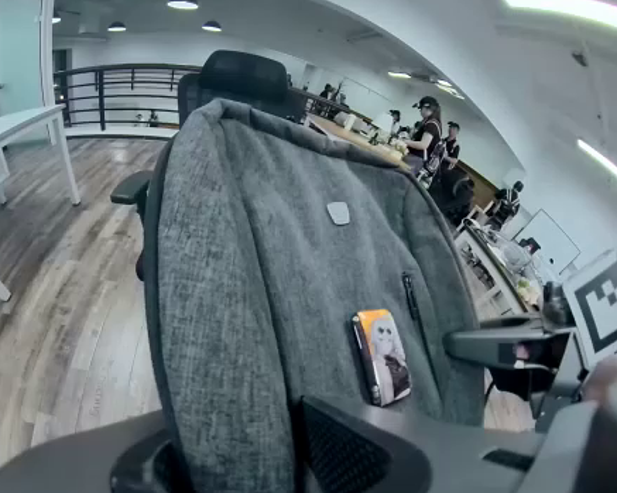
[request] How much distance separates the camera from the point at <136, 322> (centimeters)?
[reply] 75.0 cm.
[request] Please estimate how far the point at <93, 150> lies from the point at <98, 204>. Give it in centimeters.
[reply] 144.8 cm.
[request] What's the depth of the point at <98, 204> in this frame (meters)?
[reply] 1.204 m.
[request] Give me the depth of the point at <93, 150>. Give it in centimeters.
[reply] 180.0 cm.
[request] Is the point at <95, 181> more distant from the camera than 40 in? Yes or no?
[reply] Yes.
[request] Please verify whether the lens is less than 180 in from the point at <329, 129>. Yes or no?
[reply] Yes.
